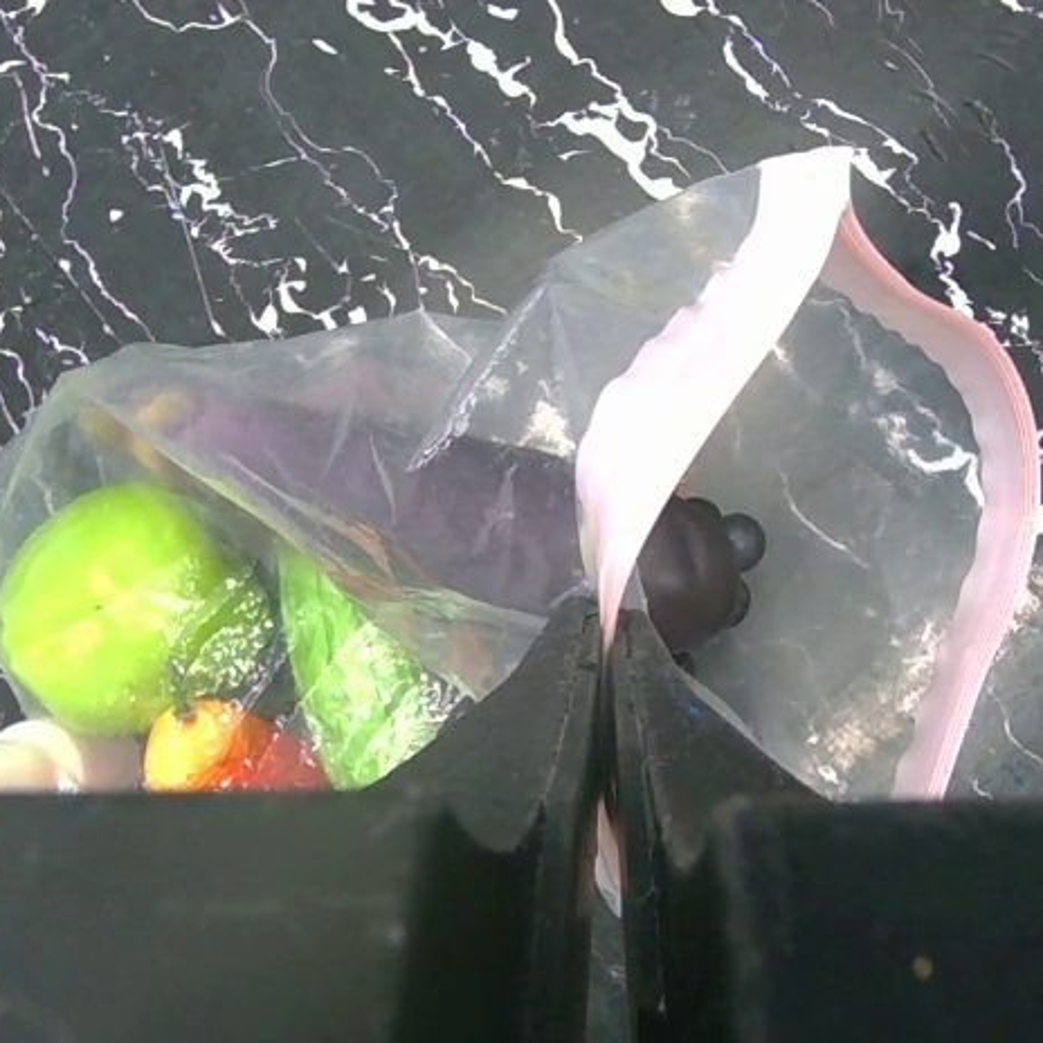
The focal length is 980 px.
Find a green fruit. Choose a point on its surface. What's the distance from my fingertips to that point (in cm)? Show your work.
Where the fingertips would meet: pixel (602, 628), depth ~ 14.9 cm
Green fruit: pixel (129, 605), depth ~ 29.2 cm
Ahead = object depth - fingertip depth = 29.2 - 14.9 = 14.3 cm
Right of the fingertips ~ -14.6 cm
Down from the fingertips ~ 1.0 cm
Total distance = sqrt(ahead**2 + right**2 + down**2) = sqrt(14.3**2 + (-14.6)**2 + 1.0**2) = 20.5 cm
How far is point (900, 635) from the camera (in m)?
0.342
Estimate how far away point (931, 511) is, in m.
0.344
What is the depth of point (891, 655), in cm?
34.2
